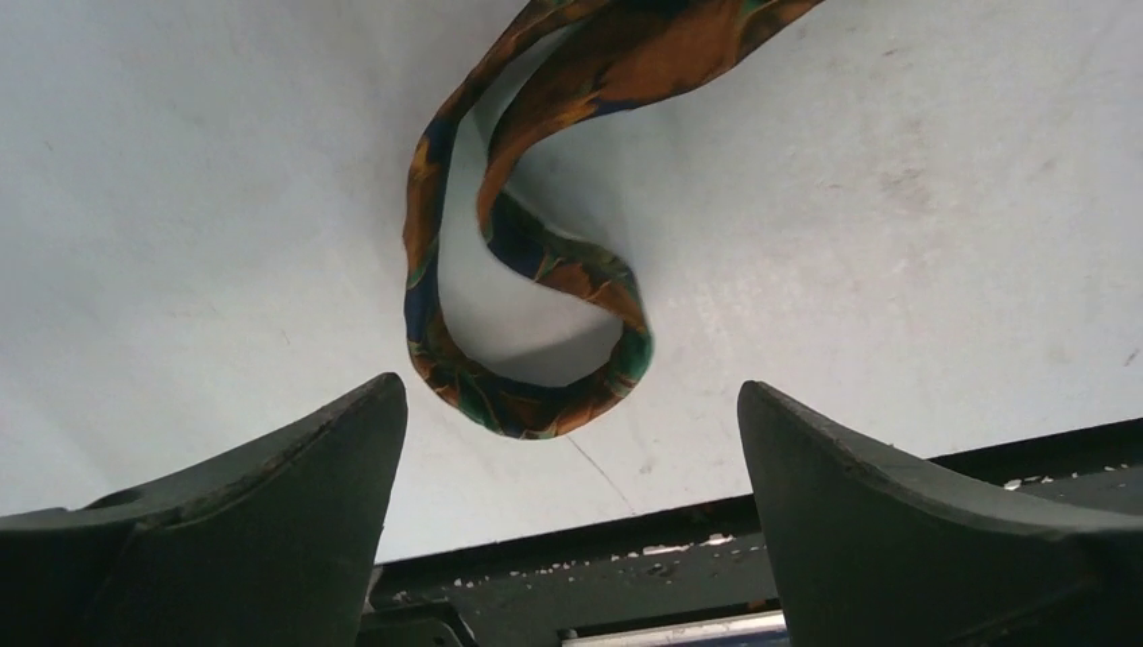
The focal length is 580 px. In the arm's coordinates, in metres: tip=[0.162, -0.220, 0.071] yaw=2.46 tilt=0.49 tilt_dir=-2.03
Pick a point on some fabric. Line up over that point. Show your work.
Fabric: pixel (649, 47)
Spot straight below the gripper: (589, 302)
Offset right in the image ~ 0.017 m
Offset up in the image ~ 0.082 m
Image right, in the arm's axes = (cos(yaw), sin(yaw)) = (cos(2.46), sin(2.46)) = (-0.777, 0.630)
Image up, in the arm's axes = (-sin(yaw), cos(yaw)) = (-0.630, -0.777)
Move = offset right * image right + offset up * image up = 0.017 * (-0.777, 0.630) + 0.082 * (-0.630, -0.777) = (-0.065, -0.053) m
Goal = tip + move = (0.162, -0.220) + (-0.065, -0.053) = (0.097, -0.273) m
Length of the move = sqrt((-0.065)**2 + (-0.053)**2) = 0.084 m
Lined up before the move (within 0.02 m)? 0.084 >= 0.02, so no
